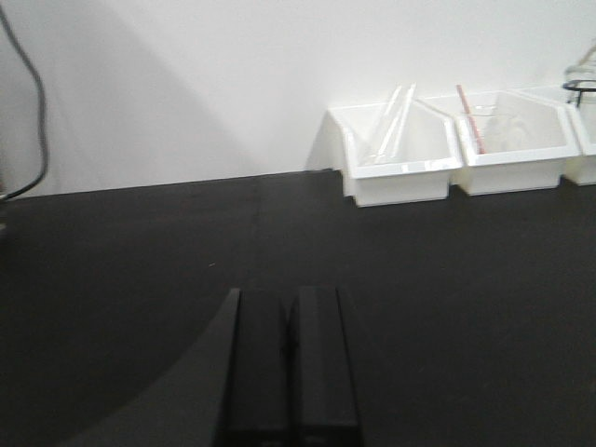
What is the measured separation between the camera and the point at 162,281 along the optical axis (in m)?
0.522

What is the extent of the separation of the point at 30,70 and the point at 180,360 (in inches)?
32.78

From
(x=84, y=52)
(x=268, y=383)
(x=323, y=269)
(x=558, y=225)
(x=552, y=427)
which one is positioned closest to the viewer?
(x=268, y=383)

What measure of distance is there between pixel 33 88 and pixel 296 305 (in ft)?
2.700

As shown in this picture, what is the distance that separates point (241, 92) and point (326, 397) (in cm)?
77.2

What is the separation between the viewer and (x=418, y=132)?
2.442ft

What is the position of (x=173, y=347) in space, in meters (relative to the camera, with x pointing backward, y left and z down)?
(-0.412, 0.102, 0.130)

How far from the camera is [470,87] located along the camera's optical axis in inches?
32.37

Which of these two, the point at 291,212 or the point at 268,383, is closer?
the point at 268,383

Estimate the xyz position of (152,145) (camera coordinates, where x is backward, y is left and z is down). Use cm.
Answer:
(-83.4, 24.5, -10.3)

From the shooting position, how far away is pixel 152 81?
79.1 centimetres

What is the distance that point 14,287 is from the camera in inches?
21.06

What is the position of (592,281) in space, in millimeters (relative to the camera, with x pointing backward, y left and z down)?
(-450, -296, 77)

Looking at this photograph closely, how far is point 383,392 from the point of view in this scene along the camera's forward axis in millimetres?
78

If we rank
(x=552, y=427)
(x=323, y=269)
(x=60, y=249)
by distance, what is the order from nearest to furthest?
(x=552, y=427) → (x=323, y=269) → (x=60, y=249)

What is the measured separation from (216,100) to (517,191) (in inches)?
19.91

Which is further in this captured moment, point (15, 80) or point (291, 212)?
point (15, 80)

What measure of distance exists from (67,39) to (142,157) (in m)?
0.224

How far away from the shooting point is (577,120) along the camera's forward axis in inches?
25.44

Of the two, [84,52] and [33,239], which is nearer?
[33,239]

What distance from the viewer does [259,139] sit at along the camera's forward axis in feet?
2.759

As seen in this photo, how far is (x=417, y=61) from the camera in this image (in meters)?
0.801

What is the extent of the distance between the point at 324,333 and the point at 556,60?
35.35 inches
